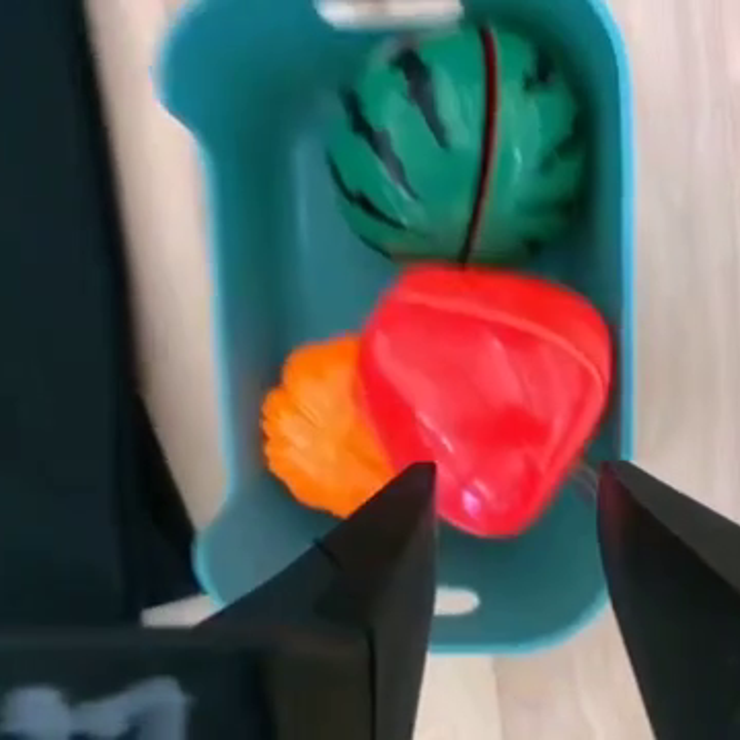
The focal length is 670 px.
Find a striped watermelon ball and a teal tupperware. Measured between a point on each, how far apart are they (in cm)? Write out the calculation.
Striped watermelon ball: at (455, 153), depth ≈ 14.3 cm
Teal tupperware: at (257, 62), depth ≈ 16.2 cm
Gap across the image ≈ 5.6 cm
Depth gap = 16.2 − 14.3 = 1.9 cm
Distance = √(gap across the image² + depth gap²) = √(5.6² + 1.9²) = 5.9 cm
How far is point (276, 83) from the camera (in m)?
0.170
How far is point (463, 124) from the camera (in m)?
0.143
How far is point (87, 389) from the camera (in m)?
0.204
